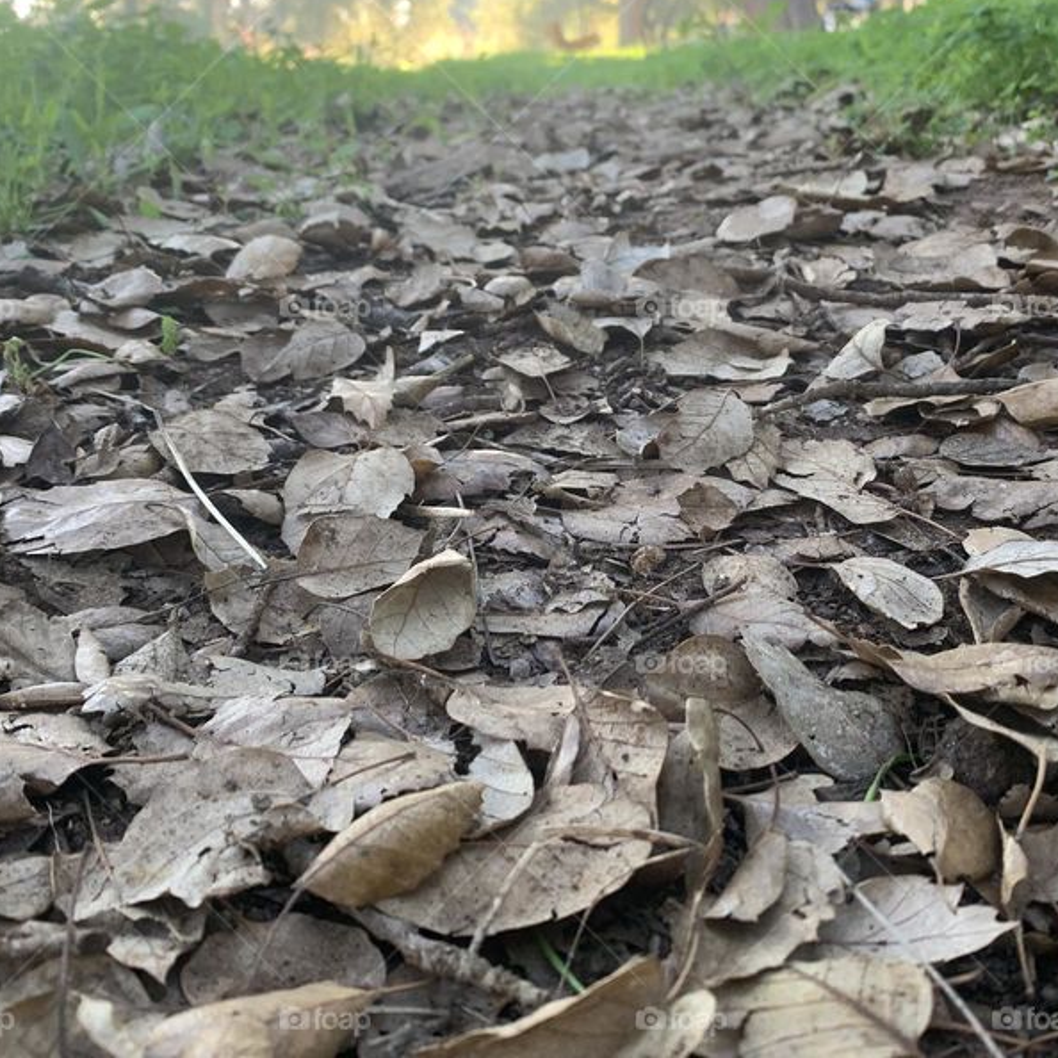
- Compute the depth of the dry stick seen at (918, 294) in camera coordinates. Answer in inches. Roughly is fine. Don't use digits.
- Twenty-one inches.
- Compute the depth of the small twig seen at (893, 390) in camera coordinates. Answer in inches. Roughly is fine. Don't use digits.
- Eighteen inches.
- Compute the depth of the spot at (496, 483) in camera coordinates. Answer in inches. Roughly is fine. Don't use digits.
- Sixteen inches.
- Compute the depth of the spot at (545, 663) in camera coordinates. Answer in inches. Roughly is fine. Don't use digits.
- Thirteen inches.
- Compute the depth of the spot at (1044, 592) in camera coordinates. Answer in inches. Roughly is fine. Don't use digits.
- Fourteen inches.
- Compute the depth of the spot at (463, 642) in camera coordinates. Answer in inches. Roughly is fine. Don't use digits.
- Fourteen inches.
